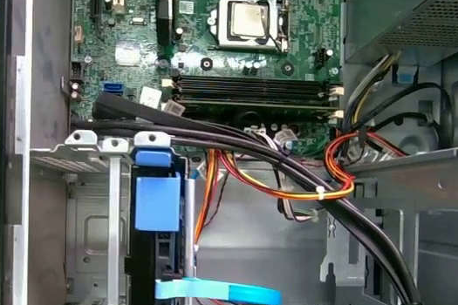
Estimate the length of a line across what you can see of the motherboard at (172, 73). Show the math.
Physical size ≈ 24.3 cm
Opposite edges: (71, 73), (340, 73)
Size in the image = 340 − 71 = 269 px
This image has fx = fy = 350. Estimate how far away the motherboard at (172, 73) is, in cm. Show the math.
Depth = focal length × physical size ÷ size in the image = 350 × 24.3 ÷ 269 = 31.6 cm
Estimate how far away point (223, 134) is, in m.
0.246
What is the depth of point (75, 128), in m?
0.286
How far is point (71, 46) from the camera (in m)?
0.302
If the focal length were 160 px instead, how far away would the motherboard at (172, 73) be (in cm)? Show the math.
Depth = focal length × physical size ÷ size in the image = 160 × 24.3 ÷ 269 = 14.5 cm
